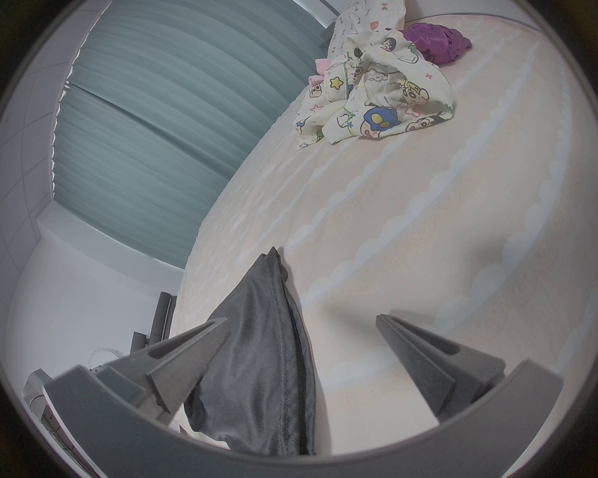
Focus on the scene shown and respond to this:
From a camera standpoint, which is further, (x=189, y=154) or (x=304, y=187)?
(x=189, y=154)

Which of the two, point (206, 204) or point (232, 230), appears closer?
point (232, 230)

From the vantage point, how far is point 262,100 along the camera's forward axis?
108.1cm

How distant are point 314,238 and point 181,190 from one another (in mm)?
1859

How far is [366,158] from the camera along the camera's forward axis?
17.4 centimetres

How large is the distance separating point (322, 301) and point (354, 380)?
72 mm

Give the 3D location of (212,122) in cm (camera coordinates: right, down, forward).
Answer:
(-73.9, -100.8, 110.3)

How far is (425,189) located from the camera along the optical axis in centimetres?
11.0

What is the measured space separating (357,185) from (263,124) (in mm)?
1466

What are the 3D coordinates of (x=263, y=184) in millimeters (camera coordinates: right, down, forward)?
(-92, -147, 412)

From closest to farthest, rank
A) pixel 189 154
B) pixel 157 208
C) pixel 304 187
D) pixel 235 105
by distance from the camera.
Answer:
1. pixel 304 187
2. pixel 235 105
3. pixel 189 154
4. pixel 157 208

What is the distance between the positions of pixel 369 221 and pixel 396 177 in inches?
2.05

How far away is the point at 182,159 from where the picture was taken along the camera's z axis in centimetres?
123.7

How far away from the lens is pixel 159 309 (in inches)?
63.29

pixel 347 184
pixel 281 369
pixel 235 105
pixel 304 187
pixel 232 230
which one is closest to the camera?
pixel 281 369

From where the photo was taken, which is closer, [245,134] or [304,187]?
[304,187]

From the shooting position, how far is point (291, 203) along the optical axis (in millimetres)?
259

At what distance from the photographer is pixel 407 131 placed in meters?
0.14

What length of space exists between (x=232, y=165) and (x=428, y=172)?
5.369 ft

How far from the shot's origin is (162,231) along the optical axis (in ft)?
5.57

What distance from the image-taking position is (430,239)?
0.10m

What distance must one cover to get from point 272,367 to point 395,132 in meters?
0.28

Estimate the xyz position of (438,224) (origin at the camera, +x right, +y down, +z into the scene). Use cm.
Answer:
(10.2, -1.1, 9.4)
